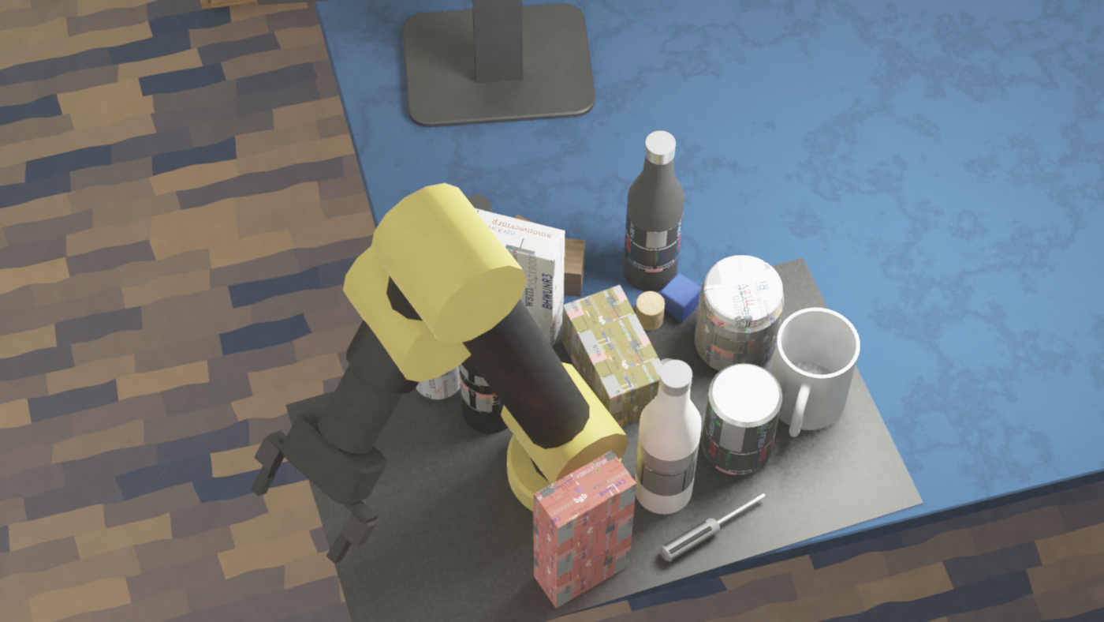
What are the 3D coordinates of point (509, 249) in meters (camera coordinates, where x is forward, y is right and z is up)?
(2.010, -0.043, 0.062)

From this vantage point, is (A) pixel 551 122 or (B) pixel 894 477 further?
(A) pixel 551 122

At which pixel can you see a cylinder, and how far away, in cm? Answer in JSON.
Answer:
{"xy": [650, 310], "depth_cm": 213.5}

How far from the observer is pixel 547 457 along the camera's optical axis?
1.948 m

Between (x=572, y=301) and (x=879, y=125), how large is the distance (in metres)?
0.471

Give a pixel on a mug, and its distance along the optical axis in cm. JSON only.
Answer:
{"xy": [814, 354], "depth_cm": 211.7}

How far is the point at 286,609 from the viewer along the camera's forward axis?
277.6 cm

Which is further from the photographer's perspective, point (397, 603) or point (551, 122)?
point (551, 122)

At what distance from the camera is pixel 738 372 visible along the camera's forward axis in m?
2.004

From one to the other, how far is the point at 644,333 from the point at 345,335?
103.3 cm

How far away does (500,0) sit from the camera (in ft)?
7.268

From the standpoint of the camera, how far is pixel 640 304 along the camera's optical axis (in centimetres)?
214.0

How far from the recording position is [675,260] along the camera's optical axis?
216.0 centimetres

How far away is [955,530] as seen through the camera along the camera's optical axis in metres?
2.847

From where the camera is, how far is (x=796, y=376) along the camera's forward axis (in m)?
2.016

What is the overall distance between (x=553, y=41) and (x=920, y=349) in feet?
1.903

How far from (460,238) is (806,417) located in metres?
0.617

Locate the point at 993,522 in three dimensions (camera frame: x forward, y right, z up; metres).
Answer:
(2.855, 0.636, -0.303)
